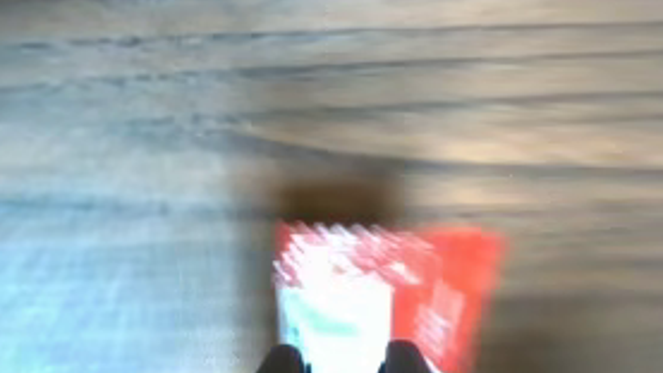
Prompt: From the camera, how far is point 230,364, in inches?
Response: 5.9

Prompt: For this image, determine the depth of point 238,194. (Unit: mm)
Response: 132

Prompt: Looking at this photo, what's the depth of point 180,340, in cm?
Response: 14.3

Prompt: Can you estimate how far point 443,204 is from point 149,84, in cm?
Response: 6.0

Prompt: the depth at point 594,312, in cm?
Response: 17.5

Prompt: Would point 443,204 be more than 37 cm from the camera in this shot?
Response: No.

